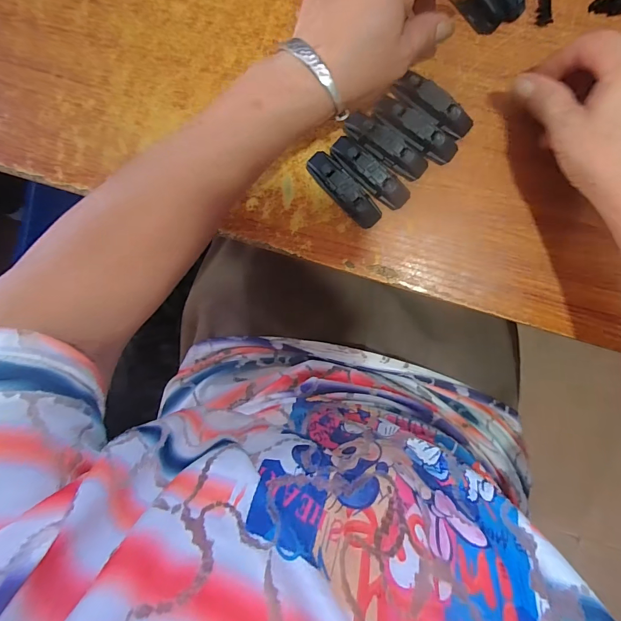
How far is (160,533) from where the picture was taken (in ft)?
0.616

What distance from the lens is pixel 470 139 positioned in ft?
0.907

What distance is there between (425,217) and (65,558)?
0.943 feet

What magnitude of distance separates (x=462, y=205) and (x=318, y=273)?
0.181 m

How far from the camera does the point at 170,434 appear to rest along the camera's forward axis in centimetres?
25.2

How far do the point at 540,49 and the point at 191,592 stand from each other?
1.337 feet

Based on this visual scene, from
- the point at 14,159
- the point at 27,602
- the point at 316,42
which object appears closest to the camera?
the point at 27,602

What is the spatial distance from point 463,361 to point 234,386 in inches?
9.53

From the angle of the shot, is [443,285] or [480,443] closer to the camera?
[443,285]

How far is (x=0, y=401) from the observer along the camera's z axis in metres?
0.181

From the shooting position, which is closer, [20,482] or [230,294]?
[20,482]

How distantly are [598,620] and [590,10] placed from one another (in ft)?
1.287

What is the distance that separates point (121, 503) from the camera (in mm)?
204

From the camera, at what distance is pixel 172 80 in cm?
30.1

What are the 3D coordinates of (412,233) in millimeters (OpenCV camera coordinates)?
(85, -65, 294)

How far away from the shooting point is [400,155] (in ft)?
0.883

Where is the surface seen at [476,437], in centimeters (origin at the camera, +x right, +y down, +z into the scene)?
(16.9, 12.5, 38.1)

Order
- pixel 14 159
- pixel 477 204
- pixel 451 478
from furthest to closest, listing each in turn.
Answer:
pixel 14 159, pixel 477 204, pixel 451 478

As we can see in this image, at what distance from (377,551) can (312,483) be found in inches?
1.88

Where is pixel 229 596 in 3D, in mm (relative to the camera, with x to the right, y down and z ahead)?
(-34, 125, 186)

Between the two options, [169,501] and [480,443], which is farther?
[480,443]

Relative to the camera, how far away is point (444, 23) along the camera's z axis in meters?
0.230

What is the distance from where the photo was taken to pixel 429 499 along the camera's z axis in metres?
0.229
